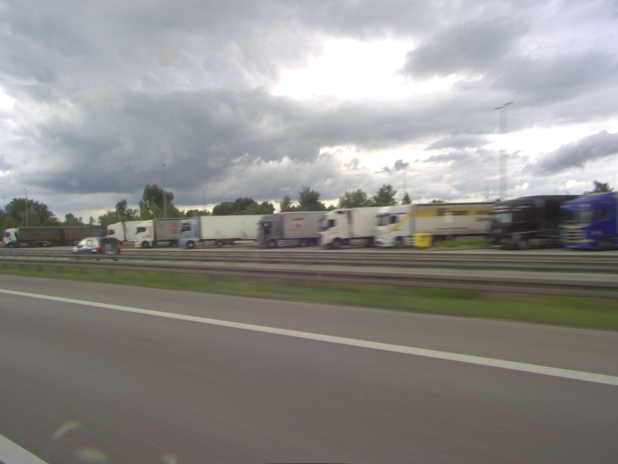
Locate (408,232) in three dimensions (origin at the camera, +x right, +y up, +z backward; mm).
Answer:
(9126, -31, -34874)

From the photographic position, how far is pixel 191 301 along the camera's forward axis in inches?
369

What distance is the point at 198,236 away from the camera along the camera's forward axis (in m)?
48.5

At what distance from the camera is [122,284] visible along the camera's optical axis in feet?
43.4

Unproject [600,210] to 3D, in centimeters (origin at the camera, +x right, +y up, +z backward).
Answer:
(1991, 139, -2604)

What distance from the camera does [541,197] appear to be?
96.7 ft

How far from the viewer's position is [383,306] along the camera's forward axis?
27.5ft

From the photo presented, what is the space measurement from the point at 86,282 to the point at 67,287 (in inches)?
61.3

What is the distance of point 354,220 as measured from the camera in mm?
37970

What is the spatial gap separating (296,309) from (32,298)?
729cm

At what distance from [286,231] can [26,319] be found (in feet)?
120

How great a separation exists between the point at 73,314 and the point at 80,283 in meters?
6.43

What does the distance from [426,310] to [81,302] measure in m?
8.11

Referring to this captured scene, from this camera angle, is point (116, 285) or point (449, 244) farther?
point (449, 244)

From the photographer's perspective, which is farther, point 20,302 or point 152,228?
point 152,228

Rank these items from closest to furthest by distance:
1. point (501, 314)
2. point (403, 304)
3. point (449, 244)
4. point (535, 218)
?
point (501, 314) < point (403, 304) < point (535, 218) < point (449, 244)

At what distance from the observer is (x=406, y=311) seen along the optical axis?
26.2ft

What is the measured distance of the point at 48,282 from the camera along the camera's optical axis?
1372cm

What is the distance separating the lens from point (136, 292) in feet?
36.4

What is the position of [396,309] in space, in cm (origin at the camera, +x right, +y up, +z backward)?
(188, -160, -813)

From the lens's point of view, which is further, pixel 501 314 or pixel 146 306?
pixel 146 306

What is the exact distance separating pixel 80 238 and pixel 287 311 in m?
84.5

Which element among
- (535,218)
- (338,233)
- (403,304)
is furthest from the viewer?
(338,233)
